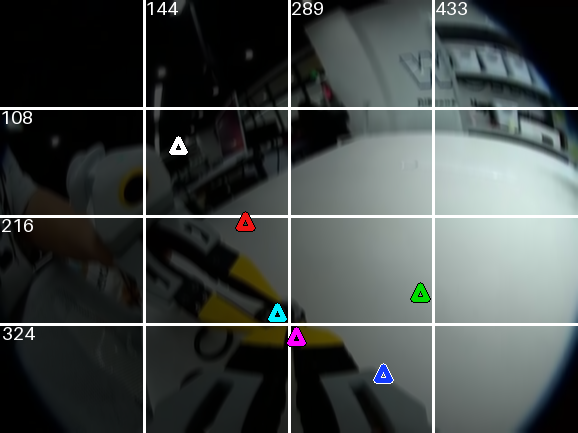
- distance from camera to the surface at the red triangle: 14.7 in
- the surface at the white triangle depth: 160.5 in
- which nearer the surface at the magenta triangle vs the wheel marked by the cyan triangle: the surface at the magenta triangle
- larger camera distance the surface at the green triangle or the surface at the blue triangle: the surface at the green triangle
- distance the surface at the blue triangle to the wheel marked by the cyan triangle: 3.5 in
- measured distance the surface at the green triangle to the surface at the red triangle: 12.8 in
